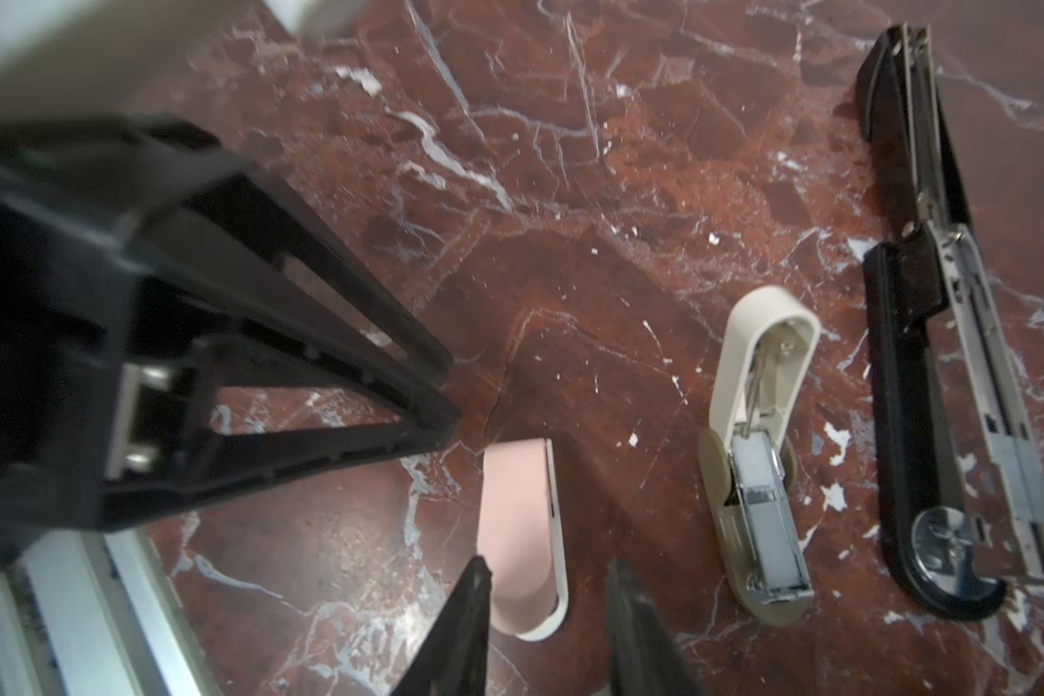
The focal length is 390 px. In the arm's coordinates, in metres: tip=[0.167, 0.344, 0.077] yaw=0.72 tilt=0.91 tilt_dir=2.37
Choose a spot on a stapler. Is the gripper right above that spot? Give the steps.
Stapler: pixel (748, 457)
Going straight down, the gripper lands at: (545, 569)
Gap right in the picture ~ 0.077 m
Gap up in the picture ~ 0.035 m
Picture right, in the arm's axes = (cos(yaw), sin(yaw)) = (cos(0.72), sin(0.72)) = (0.752, 0.659)
Picture up, in the arm's axes = (-sin(yaw), cos(yaw)) = (-0.659, 0.752)
Move = gap right * picture right + gap up * picture up = 0.077 * (0.752, 0.659) + 0.035 * (-0.659, 0.752) = (0.035, 0.077) m
Goal = tip + move = (0.167, 0.344) + (0.035, 0.077) = (0.202, 0.421) m
Distance to move = sqrt(0.035**2 + 0.077**2) = 0.085 m
Lined up (within 0.02 m)? 0.085 >= 0.02, so no
